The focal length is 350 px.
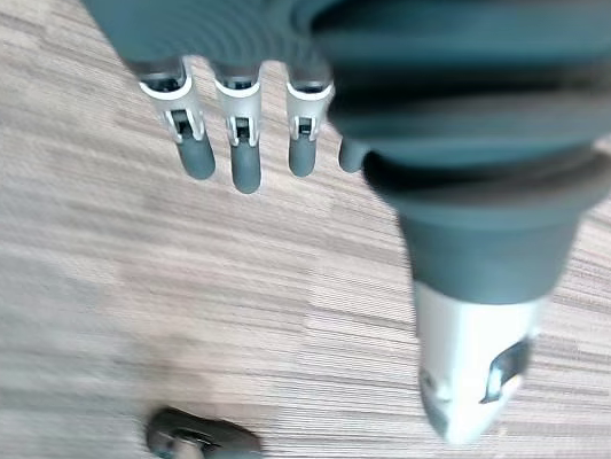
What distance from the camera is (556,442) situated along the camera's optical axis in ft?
2.593

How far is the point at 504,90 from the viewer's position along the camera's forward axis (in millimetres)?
76

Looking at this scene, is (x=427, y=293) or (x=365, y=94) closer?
(x=365, y=94)

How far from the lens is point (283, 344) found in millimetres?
595

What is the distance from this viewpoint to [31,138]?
19.82 inches

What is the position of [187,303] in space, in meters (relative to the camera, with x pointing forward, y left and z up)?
(0.550, 0.189, -0.118)

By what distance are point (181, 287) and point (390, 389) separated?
1.427 ft

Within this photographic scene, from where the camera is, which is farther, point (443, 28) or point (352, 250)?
point (352, 250)

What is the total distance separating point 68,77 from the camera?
0.528 metres

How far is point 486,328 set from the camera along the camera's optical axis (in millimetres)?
120

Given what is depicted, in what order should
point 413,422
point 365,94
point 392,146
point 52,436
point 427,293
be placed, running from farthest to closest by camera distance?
1. point 413,422
2. point 52,436
3. point 427,293
4. point 392,146
5. point 365,94

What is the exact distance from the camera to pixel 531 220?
0.296 feet

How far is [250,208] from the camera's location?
0.599 metres

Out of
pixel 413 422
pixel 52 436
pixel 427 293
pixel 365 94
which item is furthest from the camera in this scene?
pixel 413 422

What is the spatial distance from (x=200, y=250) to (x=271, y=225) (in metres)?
0.127

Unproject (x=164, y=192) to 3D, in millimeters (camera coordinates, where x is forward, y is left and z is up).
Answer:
(557, 224, 59)

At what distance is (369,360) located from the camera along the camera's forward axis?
0.646 metres

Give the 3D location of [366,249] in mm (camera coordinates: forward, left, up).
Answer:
(662, -116, -38)

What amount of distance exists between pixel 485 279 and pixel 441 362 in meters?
0.048

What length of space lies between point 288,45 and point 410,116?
3.2cm

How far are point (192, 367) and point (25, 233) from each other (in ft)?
1.001

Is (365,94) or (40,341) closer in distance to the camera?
(365,94)

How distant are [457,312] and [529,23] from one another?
0.279 feet
